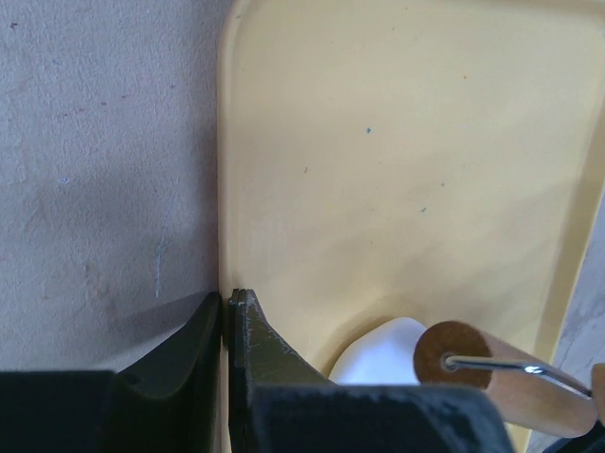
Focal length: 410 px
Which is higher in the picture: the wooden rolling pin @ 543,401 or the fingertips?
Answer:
The fingertips.
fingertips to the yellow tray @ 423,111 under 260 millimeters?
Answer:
Yes.
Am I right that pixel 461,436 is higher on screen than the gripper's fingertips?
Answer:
No.
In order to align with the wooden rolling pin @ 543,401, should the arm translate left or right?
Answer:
Right.
